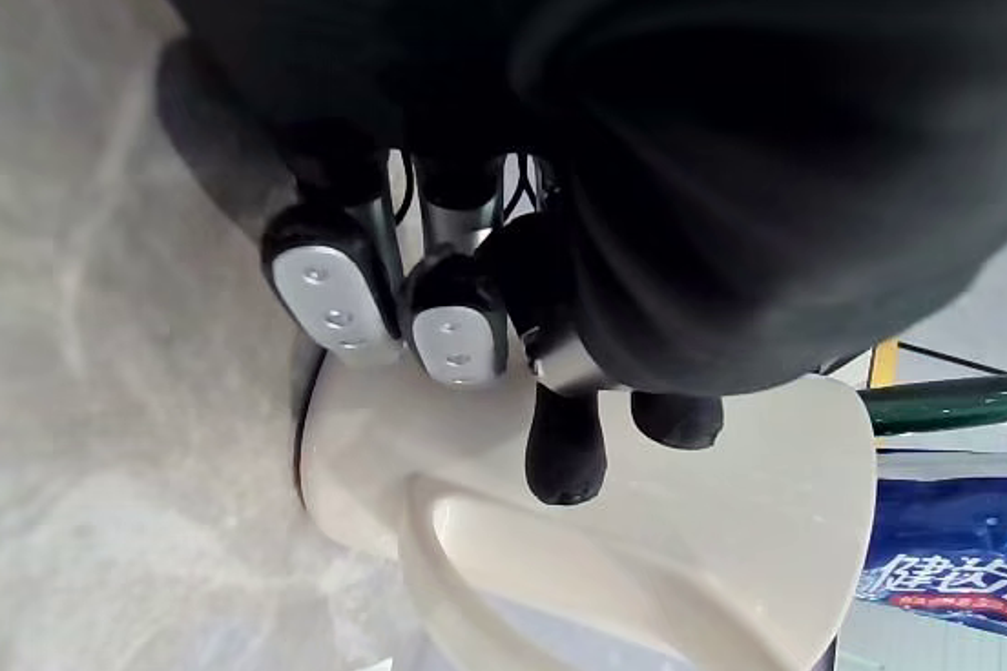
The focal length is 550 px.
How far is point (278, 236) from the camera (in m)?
0.08
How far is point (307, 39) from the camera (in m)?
0.07
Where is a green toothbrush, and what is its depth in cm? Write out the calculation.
Position in the image: (976, 400)
Opposite edges: (972, 378), (977, 425)
Span in the image = sqrt((977 - 972)^2 + (425 - 378)^2) = 47 px
Physical span ≈ 1.7 cm
Depth = focal length * physical span / span in the image = 550 * 1.7 / 47 = 19.9 cm
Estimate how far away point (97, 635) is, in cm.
13.1
